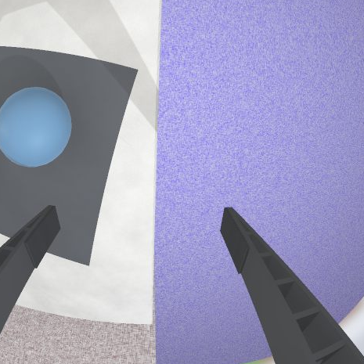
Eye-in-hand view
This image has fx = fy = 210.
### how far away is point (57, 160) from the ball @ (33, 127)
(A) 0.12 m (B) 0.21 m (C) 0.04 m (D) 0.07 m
(D) 0.07 m

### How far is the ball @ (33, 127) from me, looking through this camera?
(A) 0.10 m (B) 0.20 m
(A) 0.10 m

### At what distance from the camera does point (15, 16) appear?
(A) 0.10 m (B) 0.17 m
(A) 0.10 m

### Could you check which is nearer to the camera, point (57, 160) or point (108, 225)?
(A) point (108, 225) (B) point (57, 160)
(B) point (57, 160)

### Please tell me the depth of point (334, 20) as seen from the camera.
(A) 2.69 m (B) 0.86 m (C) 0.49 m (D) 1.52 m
(B) 0.86 m

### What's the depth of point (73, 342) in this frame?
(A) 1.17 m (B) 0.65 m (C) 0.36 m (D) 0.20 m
(C) 0.36 m

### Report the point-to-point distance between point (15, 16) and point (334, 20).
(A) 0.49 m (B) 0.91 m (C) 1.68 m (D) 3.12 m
(C) 1.68 m

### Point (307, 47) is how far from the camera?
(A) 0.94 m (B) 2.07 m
(A) 0.94 m

